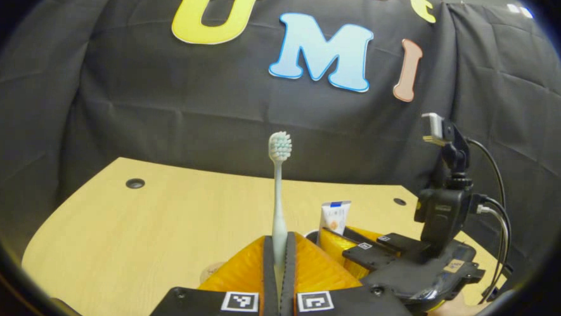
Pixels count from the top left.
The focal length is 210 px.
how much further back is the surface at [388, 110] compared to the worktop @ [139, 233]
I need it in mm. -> roughly 486 millimetres
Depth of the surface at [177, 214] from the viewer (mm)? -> roughly 417 millimetres
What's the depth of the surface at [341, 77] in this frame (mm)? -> roughly 739 millimetres
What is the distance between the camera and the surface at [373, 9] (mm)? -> roughly 637 millimetres
